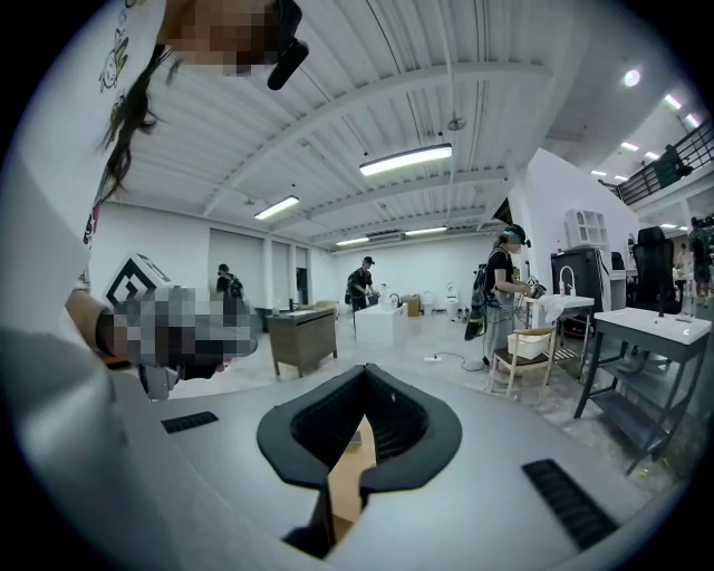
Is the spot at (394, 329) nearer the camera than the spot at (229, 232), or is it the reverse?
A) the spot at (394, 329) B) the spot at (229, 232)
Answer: A) the spot at (394, 329)
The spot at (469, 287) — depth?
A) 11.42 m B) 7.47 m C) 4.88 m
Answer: C) 4.88 m
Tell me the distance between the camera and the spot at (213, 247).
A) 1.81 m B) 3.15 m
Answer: B) 3.15 m
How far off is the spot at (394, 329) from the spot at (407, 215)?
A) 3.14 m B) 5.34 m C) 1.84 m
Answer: A) 3.14 m
